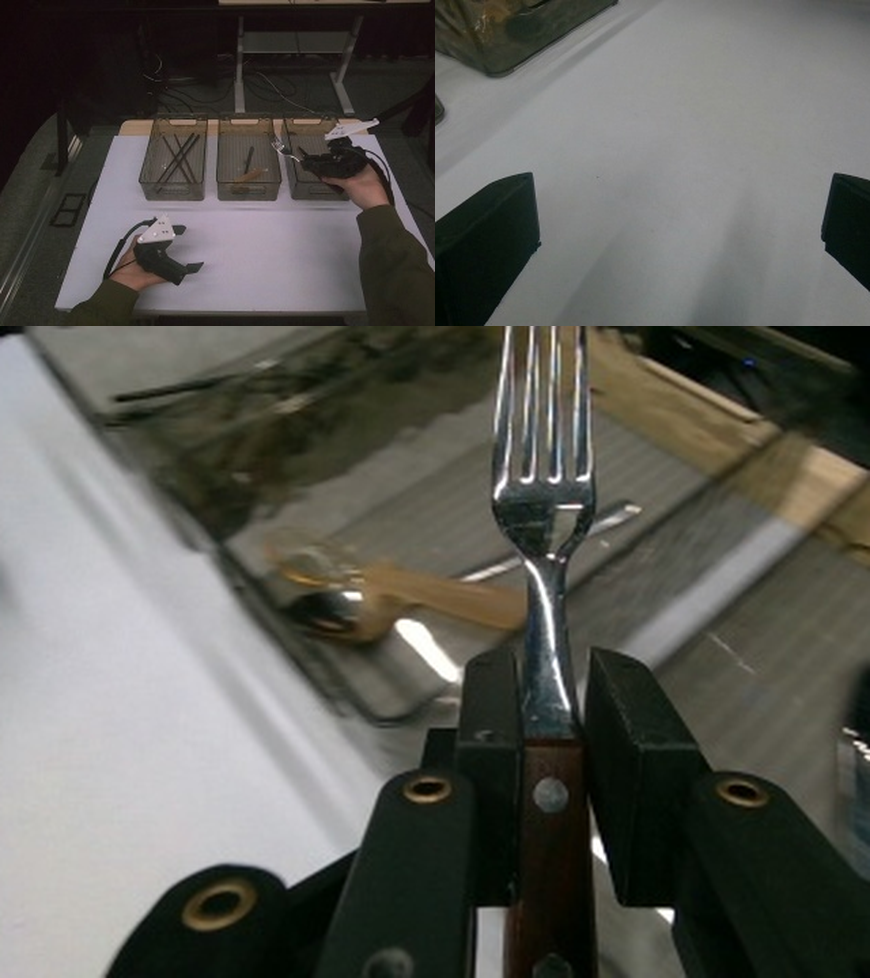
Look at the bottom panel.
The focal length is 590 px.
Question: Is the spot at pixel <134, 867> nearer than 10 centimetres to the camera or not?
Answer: no

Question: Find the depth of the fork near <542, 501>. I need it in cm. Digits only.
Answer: 11.6

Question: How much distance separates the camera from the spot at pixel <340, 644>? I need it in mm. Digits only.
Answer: 276

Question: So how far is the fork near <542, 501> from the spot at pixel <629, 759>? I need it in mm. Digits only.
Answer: 64

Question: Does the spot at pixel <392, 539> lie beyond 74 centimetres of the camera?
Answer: no

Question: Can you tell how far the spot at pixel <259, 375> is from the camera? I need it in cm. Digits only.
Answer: 27.7

